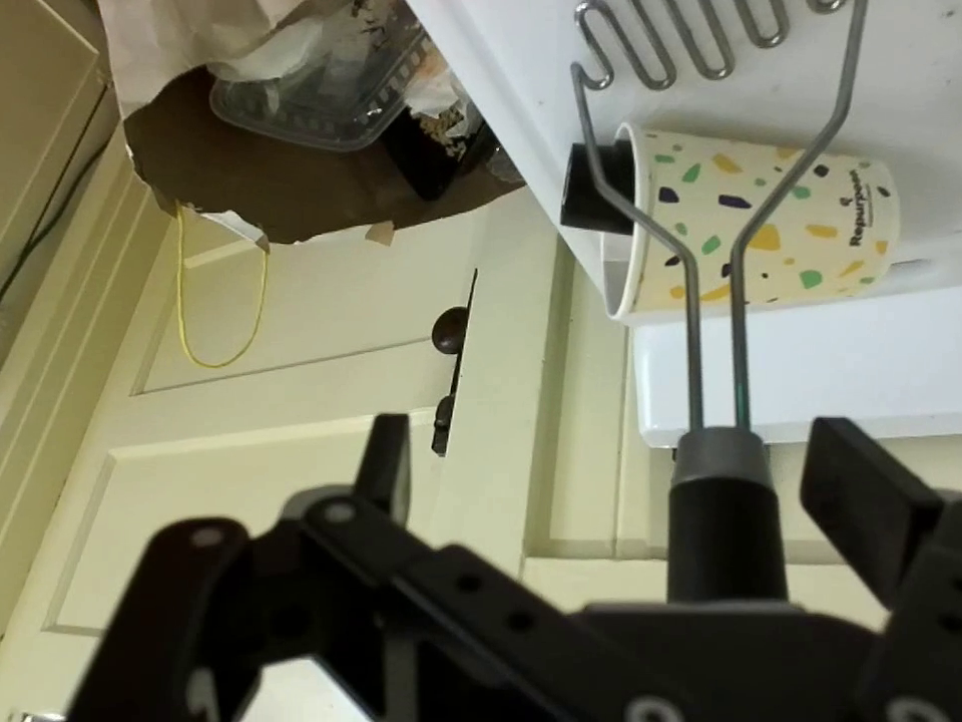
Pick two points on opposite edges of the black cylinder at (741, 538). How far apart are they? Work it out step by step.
Physical size ~ 2.5 cm
Opposite edges: (669, 541), (781, 537)
Apparent size = sqrt((781 - 669)**2 + (541 - 537)**2) = 112 px
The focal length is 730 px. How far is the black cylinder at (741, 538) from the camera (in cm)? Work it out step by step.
Depth = focal length * physical size / apparent size = 730 * 2.5 / 112 = 16.3 cm
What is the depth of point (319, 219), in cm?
62.6
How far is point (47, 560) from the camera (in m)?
1.148
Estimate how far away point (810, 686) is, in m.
0.083
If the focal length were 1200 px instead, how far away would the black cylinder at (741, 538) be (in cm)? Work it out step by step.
Depth = focal length * physical size / apparent size = 1200 * 2.5 / 112 = 26.8 cm
